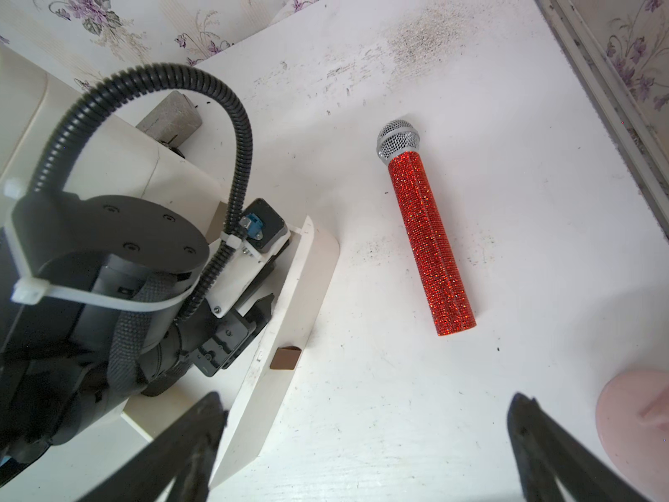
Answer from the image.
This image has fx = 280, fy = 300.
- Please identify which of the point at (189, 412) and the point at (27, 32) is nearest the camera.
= point at (189, 412)
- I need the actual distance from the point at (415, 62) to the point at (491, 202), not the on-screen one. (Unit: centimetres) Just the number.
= 21.7
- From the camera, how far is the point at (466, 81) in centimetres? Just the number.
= 34.4
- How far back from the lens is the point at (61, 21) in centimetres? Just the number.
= 51.8
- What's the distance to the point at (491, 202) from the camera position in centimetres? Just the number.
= 30.0
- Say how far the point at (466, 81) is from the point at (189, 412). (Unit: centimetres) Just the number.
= 41.5
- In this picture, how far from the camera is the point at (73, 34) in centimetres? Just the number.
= 53.4
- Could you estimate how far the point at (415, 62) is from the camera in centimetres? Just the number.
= 37.9
